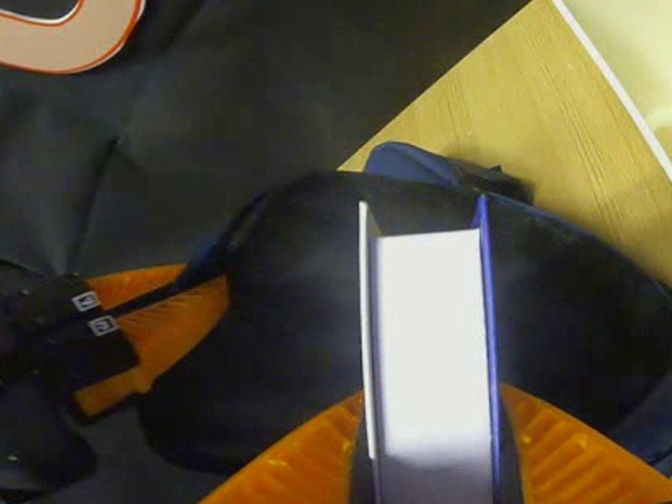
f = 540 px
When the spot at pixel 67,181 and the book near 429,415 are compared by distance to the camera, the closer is the book near 429,415.
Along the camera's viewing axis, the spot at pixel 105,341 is 0.22 m out.
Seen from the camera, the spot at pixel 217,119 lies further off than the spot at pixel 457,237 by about 0.49 m.
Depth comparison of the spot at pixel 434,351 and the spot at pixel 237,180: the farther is the spot at pixel 237,180.
